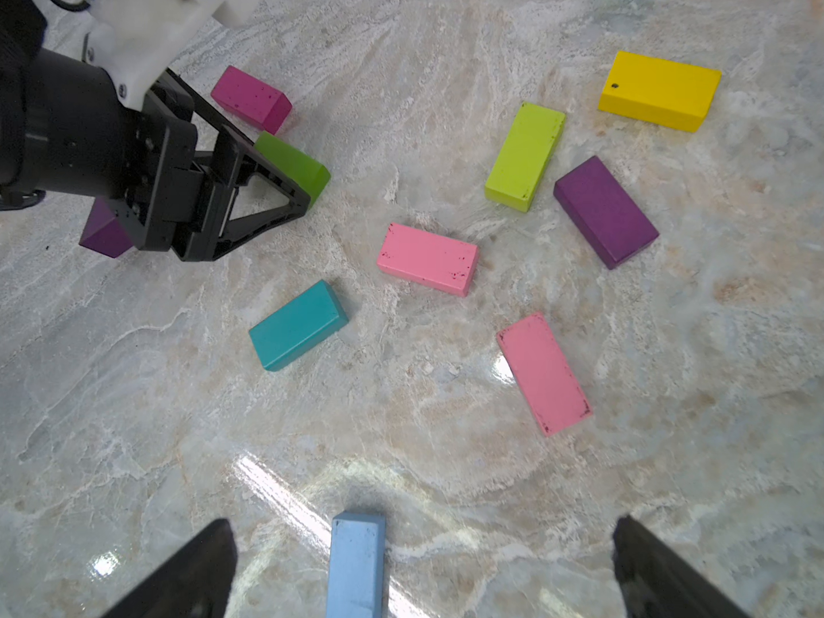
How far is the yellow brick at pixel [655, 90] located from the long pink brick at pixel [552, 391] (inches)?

7.2

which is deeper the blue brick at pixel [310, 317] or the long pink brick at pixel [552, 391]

blue brick

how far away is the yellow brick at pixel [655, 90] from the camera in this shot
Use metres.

0.235

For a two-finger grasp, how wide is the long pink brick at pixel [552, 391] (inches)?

1.2

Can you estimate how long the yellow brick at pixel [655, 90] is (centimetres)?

6.1

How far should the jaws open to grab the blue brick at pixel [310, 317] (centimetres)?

3.2

